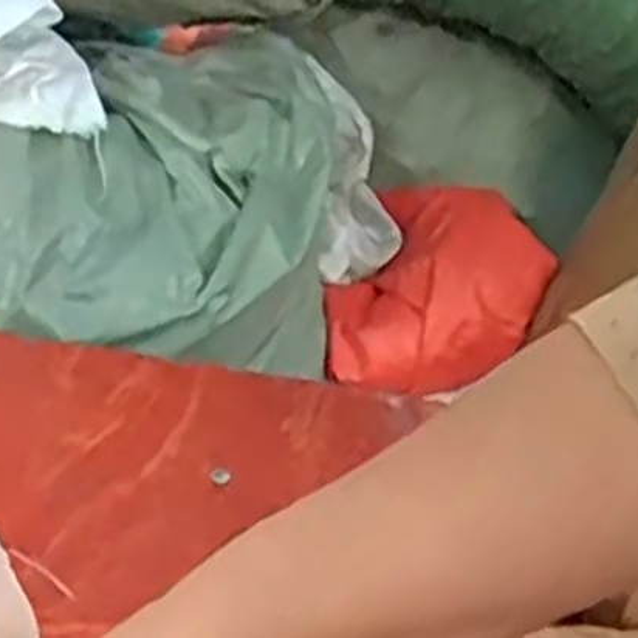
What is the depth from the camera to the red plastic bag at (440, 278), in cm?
115.2
